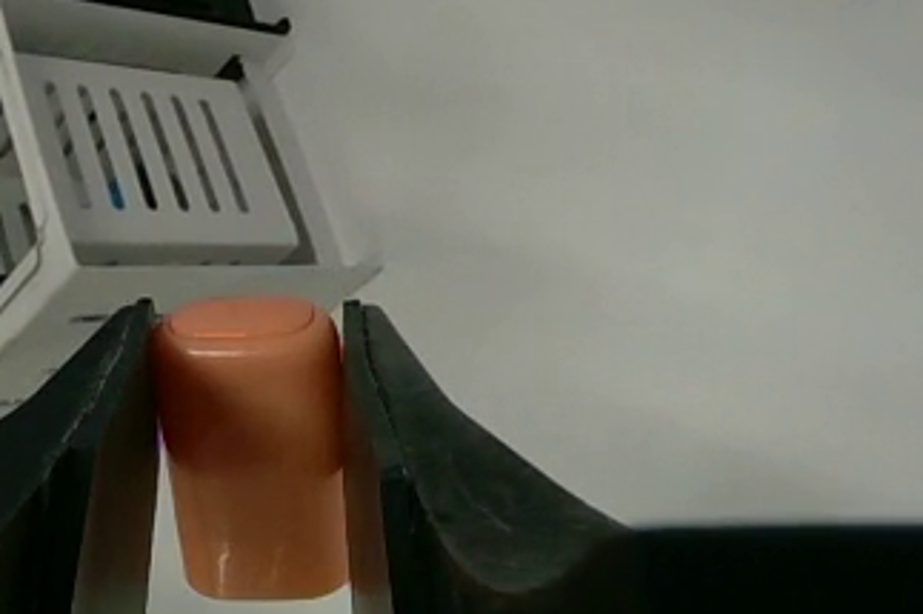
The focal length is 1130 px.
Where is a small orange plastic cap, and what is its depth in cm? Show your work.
Location: (247, 492)
Endpoints: (248, 298), (254, 597)
Size in the image = √((254 - 248)² + (597 - 298)²) = 299 px
Physical size ≈ 4.0 cm
Distance = focal length × physical size / size in the image = 1130 × 4.0 / 299 = 15.1 cm
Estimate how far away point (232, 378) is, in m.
0.135
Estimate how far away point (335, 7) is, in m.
0.435
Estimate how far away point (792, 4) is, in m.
0.299
